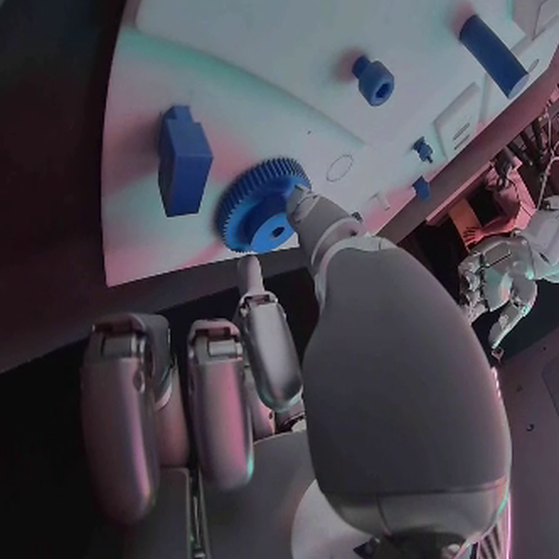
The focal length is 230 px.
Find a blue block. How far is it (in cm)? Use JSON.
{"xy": [184, 159], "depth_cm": 5.4}
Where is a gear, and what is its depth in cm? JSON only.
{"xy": [261, 207], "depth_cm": 11.8}
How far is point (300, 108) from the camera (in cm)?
9.3
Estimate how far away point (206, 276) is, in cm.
19.1
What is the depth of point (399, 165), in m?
0.215
